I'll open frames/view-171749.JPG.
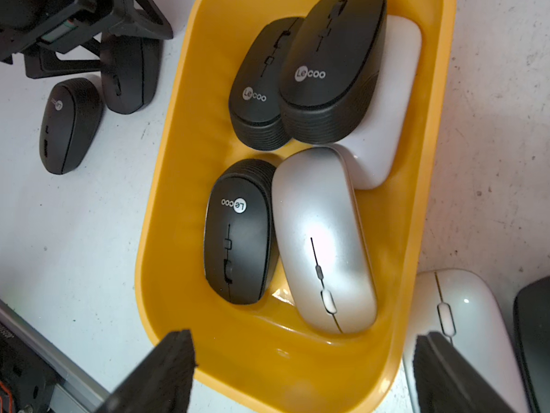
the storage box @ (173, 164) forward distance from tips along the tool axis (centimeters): 12.9
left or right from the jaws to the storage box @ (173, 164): left
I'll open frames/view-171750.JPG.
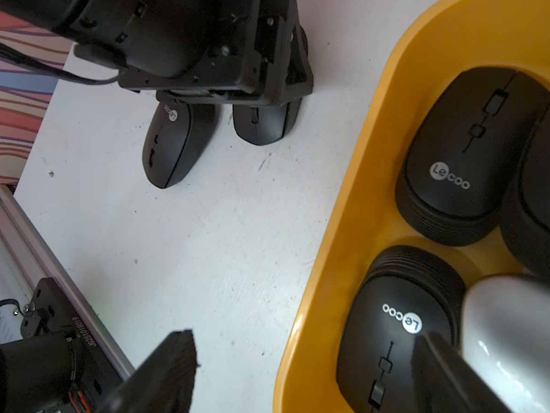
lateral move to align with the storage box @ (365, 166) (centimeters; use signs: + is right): +2.7
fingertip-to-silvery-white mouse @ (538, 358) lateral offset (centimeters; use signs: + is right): +9.8
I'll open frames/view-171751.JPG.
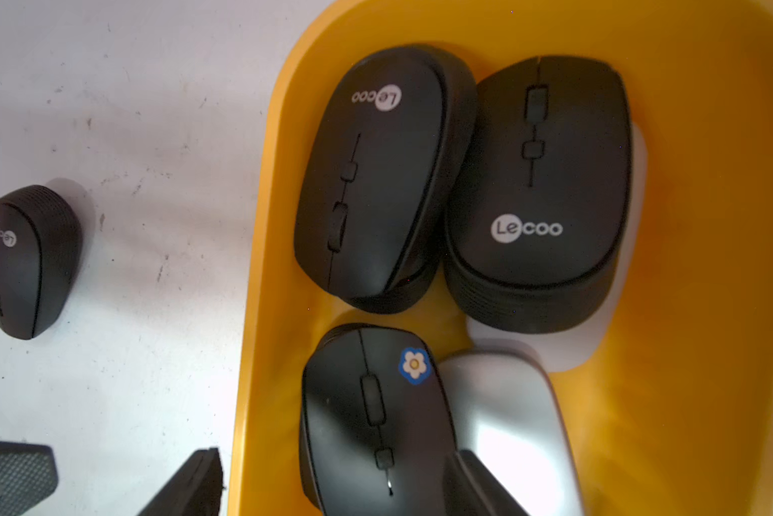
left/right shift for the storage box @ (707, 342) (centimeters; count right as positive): +12.1
